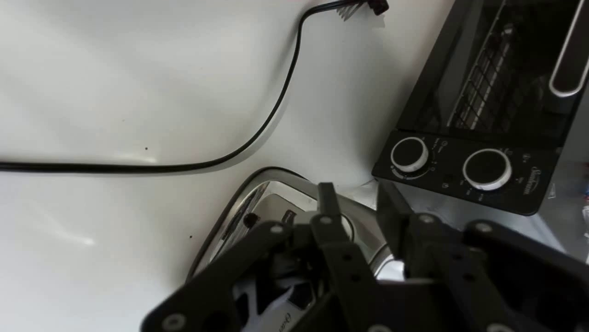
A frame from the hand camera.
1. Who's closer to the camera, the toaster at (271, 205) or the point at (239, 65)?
the toaster at (271, 205)
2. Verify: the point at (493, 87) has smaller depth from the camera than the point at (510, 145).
no
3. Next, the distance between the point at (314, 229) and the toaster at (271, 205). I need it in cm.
16.3 centimetres
